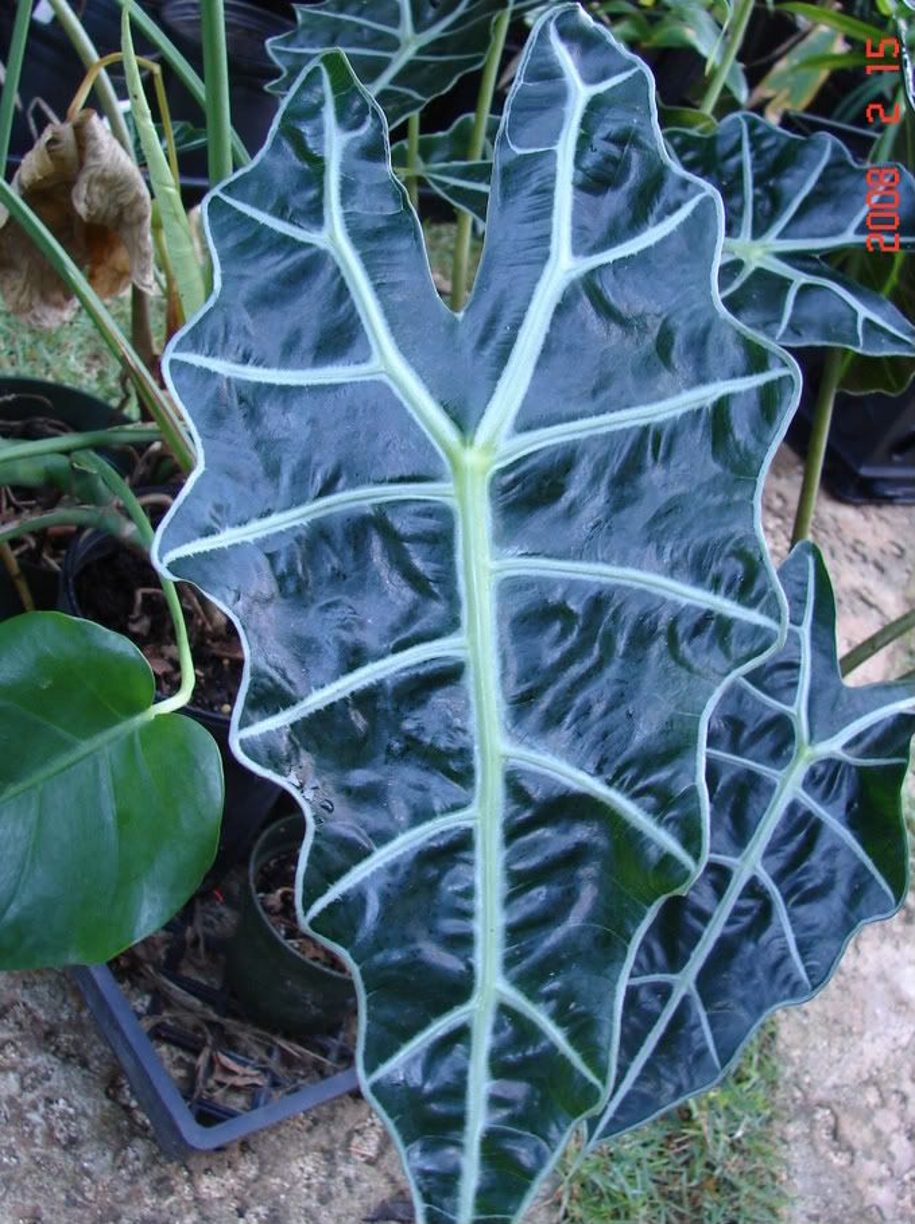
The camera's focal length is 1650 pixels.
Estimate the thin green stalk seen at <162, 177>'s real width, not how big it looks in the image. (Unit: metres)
about 0.010 m

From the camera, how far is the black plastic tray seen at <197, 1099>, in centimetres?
about 72.6 cm

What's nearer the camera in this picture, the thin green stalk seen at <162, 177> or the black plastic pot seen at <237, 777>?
the thin green stalk

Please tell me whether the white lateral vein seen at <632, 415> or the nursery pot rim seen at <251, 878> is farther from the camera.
the nursery pot rim

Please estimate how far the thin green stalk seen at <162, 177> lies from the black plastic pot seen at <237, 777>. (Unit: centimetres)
about 26.3 cm

